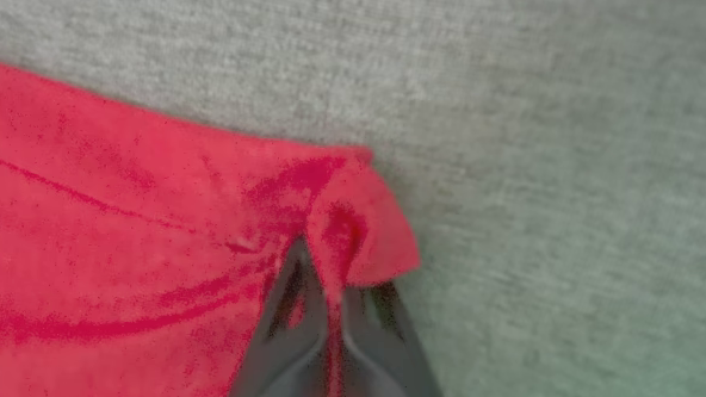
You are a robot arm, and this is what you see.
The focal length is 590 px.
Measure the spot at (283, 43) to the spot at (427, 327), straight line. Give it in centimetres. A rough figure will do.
5 centimetres
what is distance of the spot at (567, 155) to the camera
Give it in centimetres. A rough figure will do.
Maybe 8 centimetres.
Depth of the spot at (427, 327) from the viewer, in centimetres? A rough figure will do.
9 centimetres or so.
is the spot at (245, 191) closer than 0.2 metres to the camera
Yes
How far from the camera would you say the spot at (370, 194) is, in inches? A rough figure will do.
The depth is 3 inches.
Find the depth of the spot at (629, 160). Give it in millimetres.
Estimated at 83 millimetres.
